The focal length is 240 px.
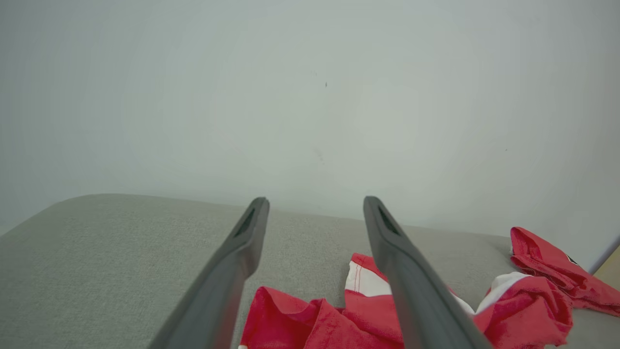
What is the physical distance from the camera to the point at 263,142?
56.0cm

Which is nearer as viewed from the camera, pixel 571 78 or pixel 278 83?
pixel 278 83

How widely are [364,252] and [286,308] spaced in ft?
0.644

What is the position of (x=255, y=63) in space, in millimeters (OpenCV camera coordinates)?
(-112, -221, 498)

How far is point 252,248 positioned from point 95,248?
12.31 inches

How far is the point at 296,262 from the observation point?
0.318 metres

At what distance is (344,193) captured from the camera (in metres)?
0.647

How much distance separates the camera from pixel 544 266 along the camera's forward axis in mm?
402

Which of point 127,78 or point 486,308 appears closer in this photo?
point 486,308

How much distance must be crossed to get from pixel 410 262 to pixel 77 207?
0.481 metres

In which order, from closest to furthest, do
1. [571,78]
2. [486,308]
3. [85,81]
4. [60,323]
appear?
[60,323], [486,308], [85,81], [571,78]

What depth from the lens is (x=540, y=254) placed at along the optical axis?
443mm

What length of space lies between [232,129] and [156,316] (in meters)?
0.397

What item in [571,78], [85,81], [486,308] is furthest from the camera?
[571,78]

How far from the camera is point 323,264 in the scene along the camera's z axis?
32.3 cm

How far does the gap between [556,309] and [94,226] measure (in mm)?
543

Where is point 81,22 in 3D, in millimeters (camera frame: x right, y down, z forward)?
(-429, -278, 424)

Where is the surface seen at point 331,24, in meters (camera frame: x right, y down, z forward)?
(0.046, -0.302, 0.495)

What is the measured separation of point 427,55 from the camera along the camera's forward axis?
0.548m

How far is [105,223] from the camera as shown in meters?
0.320

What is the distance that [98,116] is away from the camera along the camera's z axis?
0.488 metres

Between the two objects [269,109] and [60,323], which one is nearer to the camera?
[60,323]
